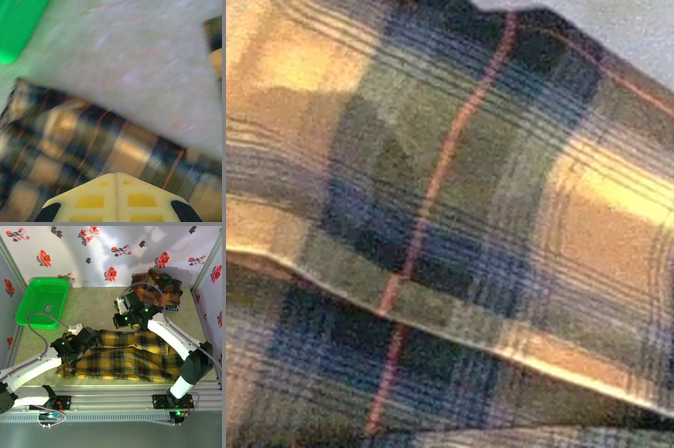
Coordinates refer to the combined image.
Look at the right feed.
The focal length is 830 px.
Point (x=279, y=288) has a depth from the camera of 25.2 centimeters.
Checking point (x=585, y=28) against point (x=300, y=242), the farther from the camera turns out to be point (x=585, y=28).
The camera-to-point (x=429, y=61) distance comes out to 25.9 centimeters.
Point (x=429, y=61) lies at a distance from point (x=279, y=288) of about 8.5 centimeters.
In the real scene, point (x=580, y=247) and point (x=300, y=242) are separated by 10.1 centimeters, point to point.
